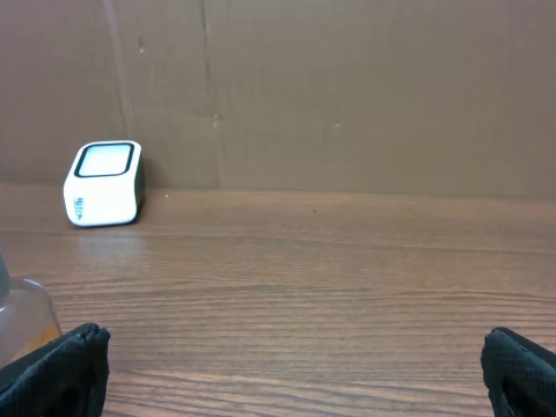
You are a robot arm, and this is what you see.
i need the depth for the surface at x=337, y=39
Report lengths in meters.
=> About 0.524 m.
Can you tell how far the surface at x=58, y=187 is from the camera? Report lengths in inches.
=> About 26.5 in.
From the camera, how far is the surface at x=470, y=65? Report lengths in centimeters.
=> About 51.4 cm.
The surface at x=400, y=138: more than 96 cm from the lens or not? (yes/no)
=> No.
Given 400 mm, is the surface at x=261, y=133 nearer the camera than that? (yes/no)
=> No.
